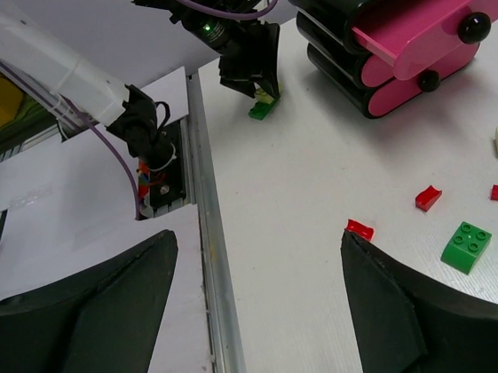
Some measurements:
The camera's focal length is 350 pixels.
Along the image's vertical axis, the dark knob @ 475,26 is displaced from the green brick @ 470,241 in this direction: up.
To avoid the dark knob @ 475,26, the gripper should sidestep left.
Increasing the gripper's distance from the green brick @ 470,241 requires a lateral move to the left.
